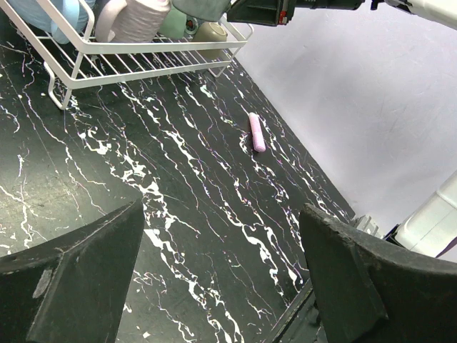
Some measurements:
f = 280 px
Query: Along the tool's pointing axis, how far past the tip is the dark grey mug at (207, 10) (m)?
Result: Around 0.358 metres to go.
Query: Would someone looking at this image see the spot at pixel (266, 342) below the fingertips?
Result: Yes.
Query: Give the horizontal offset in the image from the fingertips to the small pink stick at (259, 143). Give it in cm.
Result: Probably 7.4 centimetres to the right.
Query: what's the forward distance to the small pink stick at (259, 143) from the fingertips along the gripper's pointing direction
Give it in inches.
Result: About 13.5 inches.
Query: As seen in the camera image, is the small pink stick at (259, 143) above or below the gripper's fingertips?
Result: The small pink stick at (259, 143) appears above the gripper's fingertips in the camera image.
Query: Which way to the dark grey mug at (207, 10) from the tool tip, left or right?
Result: Left, judging by the image.
